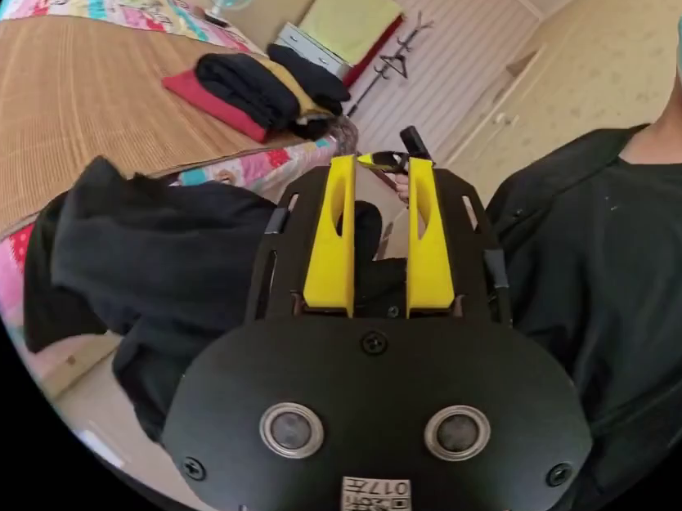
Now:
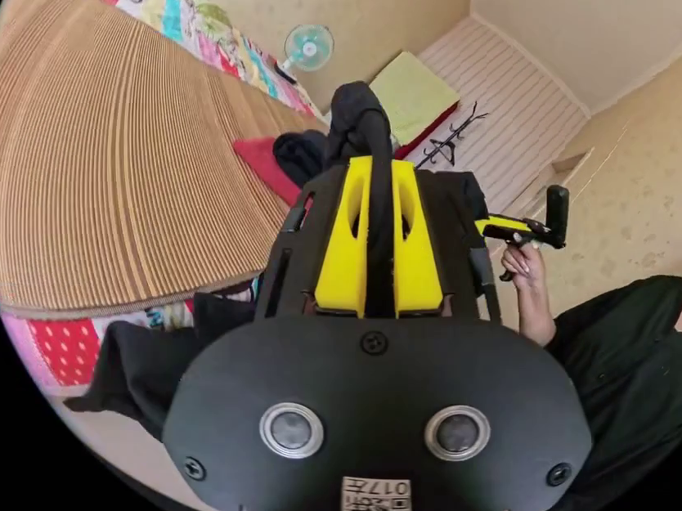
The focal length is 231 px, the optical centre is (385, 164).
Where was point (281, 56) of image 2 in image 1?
[208, 4]
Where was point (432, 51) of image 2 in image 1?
out of view
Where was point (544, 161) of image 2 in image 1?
[499, 65]
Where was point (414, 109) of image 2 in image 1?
[358, 29]
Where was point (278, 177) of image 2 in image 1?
[203, 97]
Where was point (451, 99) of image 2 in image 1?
[395, 12]
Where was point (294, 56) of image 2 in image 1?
[221, 1]
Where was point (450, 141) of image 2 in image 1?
[399, 54]
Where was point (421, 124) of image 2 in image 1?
[367, 42]
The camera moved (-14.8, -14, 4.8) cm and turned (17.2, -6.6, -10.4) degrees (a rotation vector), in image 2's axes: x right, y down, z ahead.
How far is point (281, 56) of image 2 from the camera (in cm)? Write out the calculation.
Same point in image 1: (208, 4)
Lens distortion: too large to triangulate
Depth ≈ 168.0 cm
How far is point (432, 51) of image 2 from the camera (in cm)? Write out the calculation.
Same point in image 1: out of view, so can't triangulate
Depth ≈ 293.6 cm
